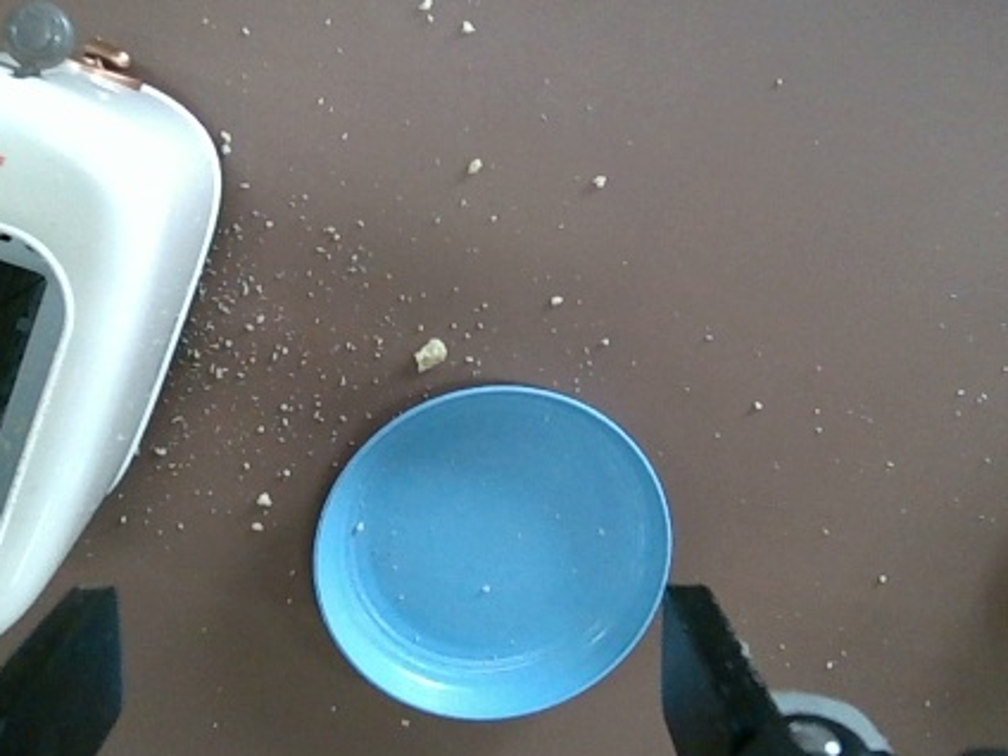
Not the length, the width: how wide is the blue plate? Roughly 19.6 cm
Who's farther from the camera here, the toaster or the blue plate? The blue plate
Report the point-to-point distance between the toaster at 55,189 and the blue plate at 495,533. Roughly 31.7 cm
